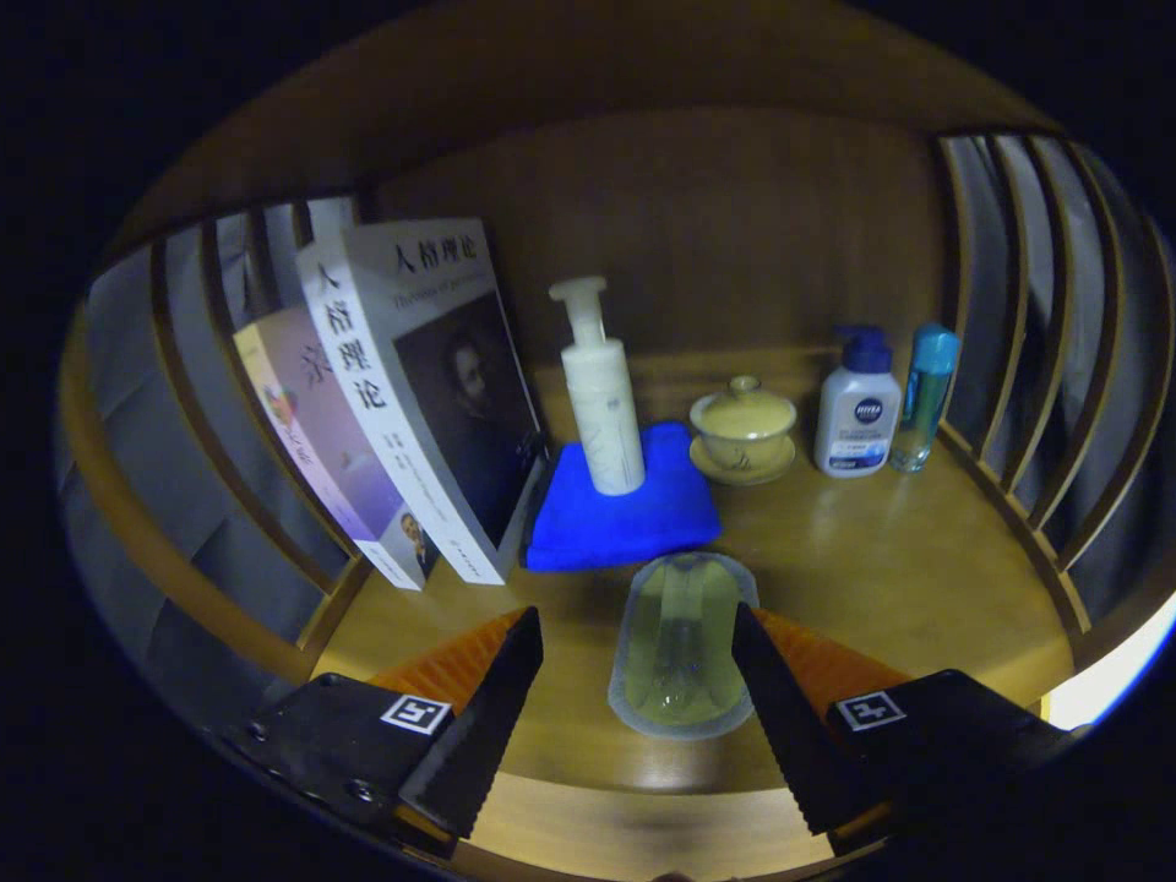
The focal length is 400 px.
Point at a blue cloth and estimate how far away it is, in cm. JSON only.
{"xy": [598, 531], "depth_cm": 26.3}
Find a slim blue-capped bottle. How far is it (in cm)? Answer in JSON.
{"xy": [935, 347], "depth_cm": 21.6}
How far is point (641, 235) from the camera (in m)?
0.27
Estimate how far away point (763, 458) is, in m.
0.29
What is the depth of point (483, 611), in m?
0.24
